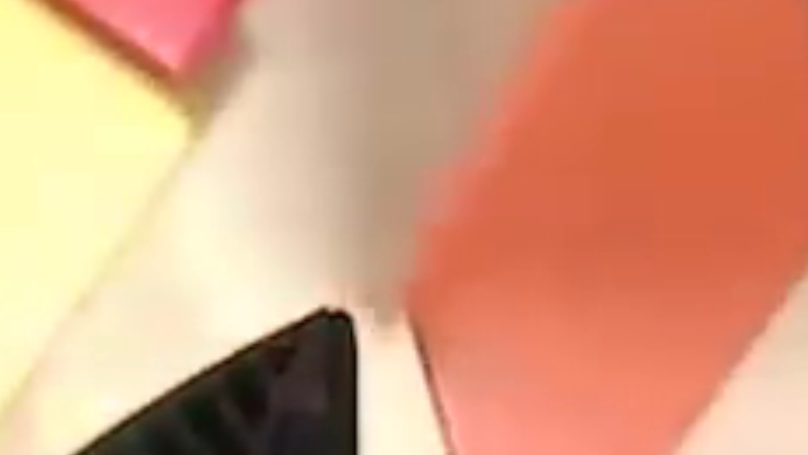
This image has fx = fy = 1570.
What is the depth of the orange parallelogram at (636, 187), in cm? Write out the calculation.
Actual size ≈ 2.7 cm
Endpoints: (499, 104), (795, 283)
Size in the image = √((795 - 499)² + (283 - 104)²) = 346 px
Depth = focal length · actual size / size in the image = 1570 · 2.7 / 346 = 12.3 cm
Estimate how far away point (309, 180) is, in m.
0.127
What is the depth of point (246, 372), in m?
0.115
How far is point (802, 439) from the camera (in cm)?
12.9
